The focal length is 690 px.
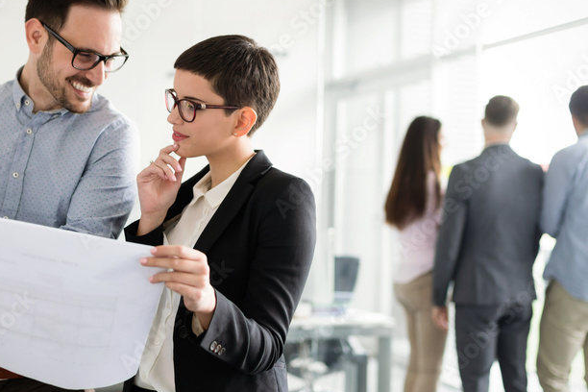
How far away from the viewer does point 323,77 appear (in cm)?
417

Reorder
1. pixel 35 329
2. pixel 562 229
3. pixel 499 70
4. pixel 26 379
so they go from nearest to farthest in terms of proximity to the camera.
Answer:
pixel 35 329
pixel 26 379
pixel 562 229
pixel 499 70

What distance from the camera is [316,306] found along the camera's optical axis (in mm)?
4166

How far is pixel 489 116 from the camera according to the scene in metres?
3.84

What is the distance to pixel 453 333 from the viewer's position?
4105 millimetres

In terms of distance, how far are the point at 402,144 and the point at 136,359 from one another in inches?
128

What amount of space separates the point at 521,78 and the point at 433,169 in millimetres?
671

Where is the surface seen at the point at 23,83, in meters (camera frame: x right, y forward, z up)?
(-0.60, 1.47, 0.25)

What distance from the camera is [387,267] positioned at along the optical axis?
4.26m

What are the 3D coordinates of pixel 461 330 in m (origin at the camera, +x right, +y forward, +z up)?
(0.87, 3.73, -0.71)

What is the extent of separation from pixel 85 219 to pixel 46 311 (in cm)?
36

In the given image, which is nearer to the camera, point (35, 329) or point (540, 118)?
point (35, 329)

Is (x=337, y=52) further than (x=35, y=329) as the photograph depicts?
Yes

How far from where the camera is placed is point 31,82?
1.43 metres

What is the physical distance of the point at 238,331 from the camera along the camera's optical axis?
3.59 ft

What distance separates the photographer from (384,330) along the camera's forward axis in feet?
13.7

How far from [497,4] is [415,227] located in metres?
1.36

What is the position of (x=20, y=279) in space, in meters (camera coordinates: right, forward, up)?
(-0.38, 0.93, -0.12)

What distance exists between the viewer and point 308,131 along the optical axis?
13.5ft

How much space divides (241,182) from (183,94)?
20 centimetres

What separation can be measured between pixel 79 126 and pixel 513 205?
106 inches

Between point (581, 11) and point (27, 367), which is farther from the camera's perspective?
point (581, 11)

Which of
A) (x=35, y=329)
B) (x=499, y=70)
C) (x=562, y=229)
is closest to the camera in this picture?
(x=35, y=329)
